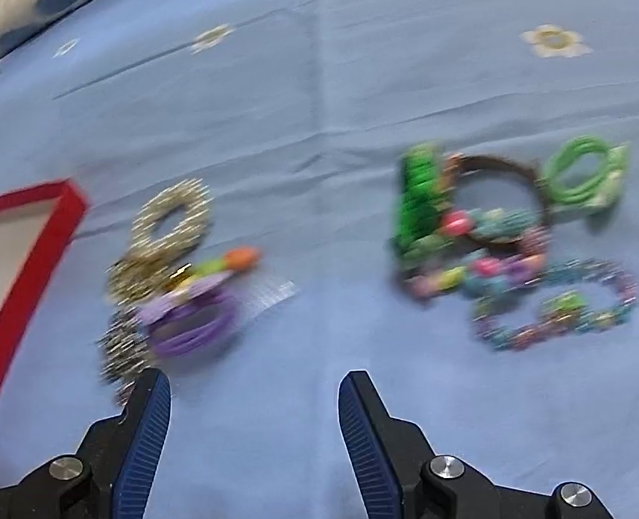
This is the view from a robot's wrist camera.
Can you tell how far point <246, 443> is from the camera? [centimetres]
That's 18cm.
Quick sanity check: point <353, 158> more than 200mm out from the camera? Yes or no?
Yes
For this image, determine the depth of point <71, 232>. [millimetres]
Depth: 313mm.
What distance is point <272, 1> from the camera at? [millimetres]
I'd say 441mm.
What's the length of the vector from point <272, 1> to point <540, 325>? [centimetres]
The distance is about 43cm.
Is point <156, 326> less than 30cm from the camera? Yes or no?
Yes
